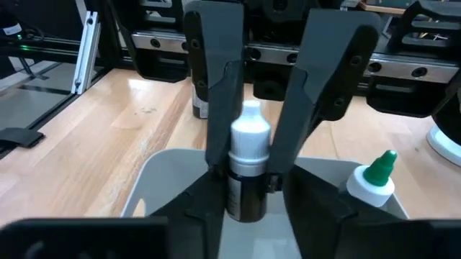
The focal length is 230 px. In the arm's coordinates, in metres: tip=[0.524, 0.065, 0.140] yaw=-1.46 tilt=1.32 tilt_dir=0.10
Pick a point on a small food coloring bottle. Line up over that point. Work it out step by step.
Small food coloring bottle: at (248, 169)
Spot straight below the gripper: (254, 170)
Gap right in the picture ≈ -0.005 m
Gap up in the picture ≈ -0.018 m
Picture right, in the arm's axes = (cos(yaw), sin(yaw)) = (cos(-1.46), sin(-1.46)) = (0.111, -0.994)
Picture up, in the arm's axes = (-sin(yaw), cos(yaw)) = (0.994, 0.111)
Move = gap right × picture right + gap up × picture up = -0.005 × (0.111, -0.994) + (-0.018) × (0.994, 0.111) = (-0.018, 0.003) m
New position = tip + move = (0.524, 0.065) + (-0.018, 0.003) = (0.506, 0.068) m
Length of the move = √((-0.018)² + 0.003²) = 0.018 m
Lined up already (within 0.02 m)? 0.018 < 0.02, so yes
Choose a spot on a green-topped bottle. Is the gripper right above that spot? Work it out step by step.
Green-topped bottle: at (374, 176)
Spot straight below the gripper: (254, 170)
Gap right in the picture ≈ 0.086 m
Gap up in the picture ≈ 0.029 m, after correcting for the viewing angle (in raw pixels, the point is below the landing spot)
Picture right, in the arm's axes = (cos(yaw), sin(yaw)) = (cos(-1.46), sin(-1.46)) = (0.111, -0.994)
Picture up, in the arm's axes = (-sin(yaw), cos(yaw)) = (0.994, 0.111)
Move = gap right × picture right + gap up × picture up = 0.086 × (0.111, -0.994) + 0.029 × (0.994, 0.111) = (0.038, -0.082) m
New position = tip + move = (0.524, 0.065) + (0.038, -0.082) = (0.562, -0.017) m
Length of the move = √(0.038² + (-0.082)²) = 0.090 m
Lined up (within 0.02 m)? 0.090 ≥ 0.02, so no
